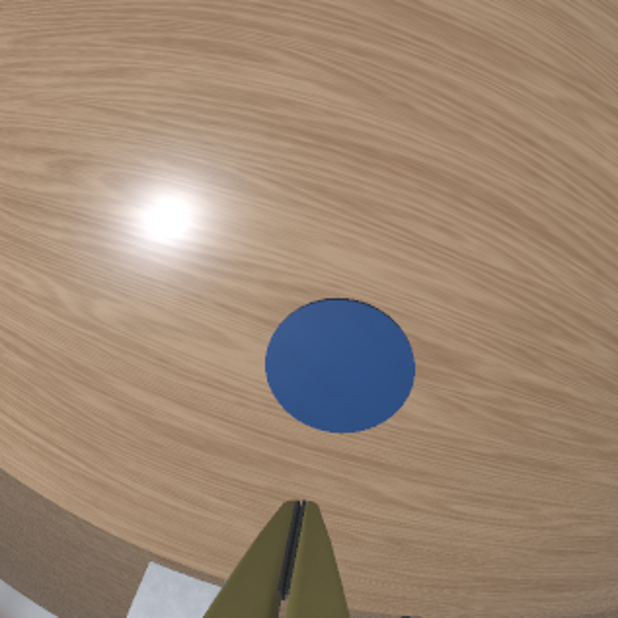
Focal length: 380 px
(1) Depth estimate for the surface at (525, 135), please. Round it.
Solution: 17cm from the camera.
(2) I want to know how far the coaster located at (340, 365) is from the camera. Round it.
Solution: The camera is 22cm from the coaster located at (340, 365).
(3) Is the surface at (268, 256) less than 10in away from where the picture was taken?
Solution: yes
